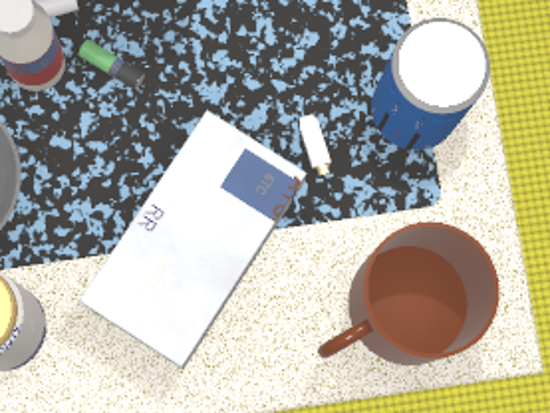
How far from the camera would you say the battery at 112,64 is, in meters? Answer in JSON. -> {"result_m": 0.935}
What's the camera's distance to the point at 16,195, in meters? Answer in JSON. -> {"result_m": 0.902}
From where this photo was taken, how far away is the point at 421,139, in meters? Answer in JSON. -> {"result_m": 0.910}
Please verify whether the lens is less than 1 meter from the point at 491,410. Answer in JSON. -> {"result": false}
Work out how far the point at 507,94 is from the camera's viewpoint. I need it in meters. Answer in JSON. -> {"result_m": 1.876}
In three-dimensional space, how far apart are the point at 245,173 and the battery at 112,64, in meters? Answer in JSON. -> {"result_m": 0.136}
